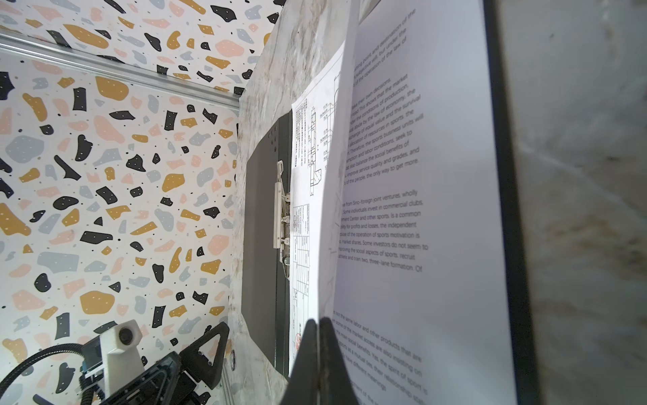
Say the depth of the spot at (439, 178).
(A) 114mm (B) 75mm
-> (A)
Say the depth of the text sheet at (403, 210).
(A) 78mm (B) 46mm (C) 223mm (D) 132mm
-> (D)
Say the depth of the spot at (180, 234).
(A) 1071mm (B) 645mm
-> (B)
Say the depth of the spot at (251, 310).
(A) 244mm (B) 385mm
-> (B)
